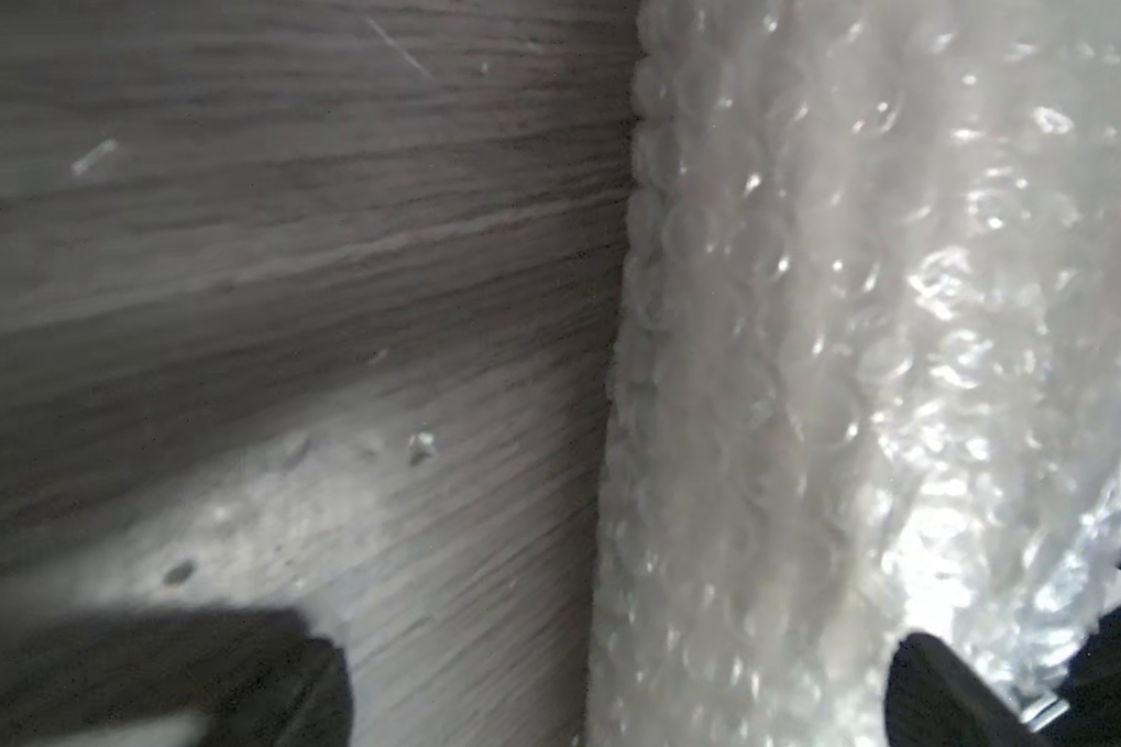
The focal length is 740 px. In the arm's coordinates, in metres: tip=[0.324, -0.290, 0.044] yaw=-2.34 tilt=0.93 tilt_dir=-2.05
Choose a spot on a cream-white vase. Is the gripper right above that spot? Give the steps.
Cream-white vase: pixel (875, 267)
Going straight down, the gripper lands at: (451, 600)
Error right in the picture ≈ 0.025 m
Error up in the picture ≈ 0.051 m
Picture right, in the arm's axes = (cos(yaw), sin(yaw)) = (cos(-2.34), sin(-2.34)) = (-0.696, -0.718)
Picture up, in the arm's axes = (-sin(yaw), cos(yaw)) = (0.718, -0.696)
Move = error right × picture right + error up × picture up = 0.025 × (-0.696, -0.718) + 0.051 × (0.718, -0.696) = (0.019, -0.053) m
Goal = tip + move = (0.324, -0.290) + (0.019, -0.053) = (0.343, -0.343) m
Distance to move = √(0.019² + (-0.053)²) = 0.056 m
Lined up (within 0.02 m)? 0.056 ≥ 0.02, so no
